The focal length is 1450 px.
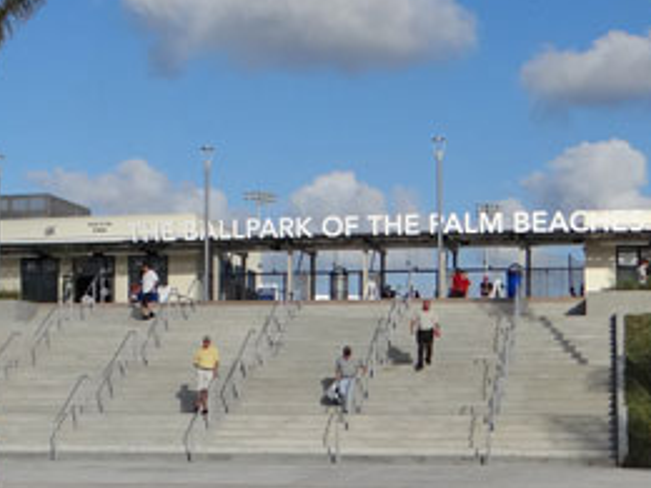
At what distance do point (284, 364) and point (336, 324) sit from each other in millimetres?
3697

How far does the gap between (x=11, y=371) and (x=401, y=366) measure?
816cm

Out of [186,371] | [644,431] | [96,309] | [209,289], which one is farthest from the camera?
[209,289]

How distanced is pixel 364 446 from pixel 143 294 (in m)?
11.7

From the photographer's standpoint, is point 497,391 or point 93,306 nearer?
point 497,391

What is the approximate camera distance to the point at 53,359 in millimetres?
31155

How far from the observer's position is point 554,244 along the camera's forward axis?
1904 inches

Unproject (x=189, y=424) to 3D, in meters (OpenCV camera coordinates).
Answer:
(-2.40, 3.17, 25.44)

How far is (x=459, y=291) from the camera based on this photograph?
38.9m

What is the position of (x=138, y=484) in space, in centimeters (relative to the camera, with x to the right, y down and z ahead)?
(-248, 319, 1915)

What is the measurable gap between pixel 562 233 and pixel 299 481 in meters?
28.3

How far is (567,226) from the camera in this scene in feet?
150

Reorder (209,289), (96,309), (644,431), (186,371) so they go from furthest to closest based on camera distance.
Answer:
(209,289) → (96,309) → (186,371) → (644,431)

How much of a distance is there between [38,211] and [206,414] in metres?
29.0

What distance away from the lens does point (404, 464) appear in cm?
2344

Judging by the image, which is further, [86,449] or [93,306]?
[93,306]

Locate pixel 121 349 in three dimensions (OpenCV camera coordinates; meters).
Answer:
(-4.34, 2.24, 30.70)

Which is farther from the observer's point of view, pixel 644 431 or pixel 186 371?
pixel 186 371

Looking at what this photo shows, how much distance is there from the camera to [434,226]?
1796 inches

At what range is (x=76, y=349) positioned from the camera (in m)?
31.8

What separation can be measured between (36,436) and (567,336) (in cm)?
1135

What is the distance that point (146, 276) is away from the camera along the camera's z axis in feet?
115

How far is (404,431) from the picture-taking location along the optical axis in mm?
24703
